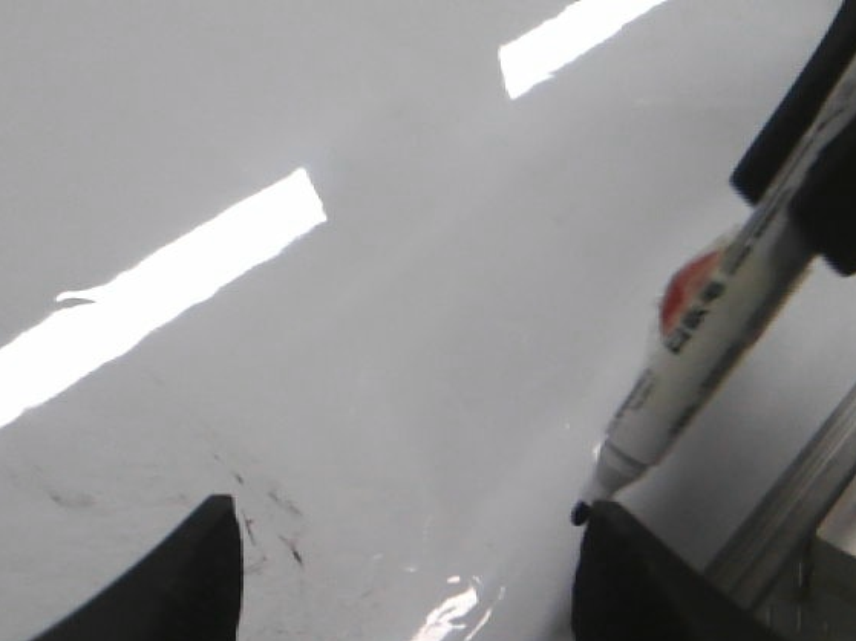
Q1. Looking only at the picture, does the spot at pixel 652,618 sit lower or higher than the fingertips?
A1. lower

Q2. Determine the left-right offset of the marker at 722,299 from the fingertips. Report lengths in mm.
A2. right: 68 mm

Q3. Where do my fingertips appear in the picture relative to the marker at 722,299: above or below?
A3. below

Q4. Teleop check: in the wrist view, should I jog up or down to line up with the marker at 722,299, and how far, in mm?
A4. up: 22 mm

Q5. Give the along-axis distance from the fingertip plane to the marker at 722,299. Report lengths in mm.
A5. 58 mm

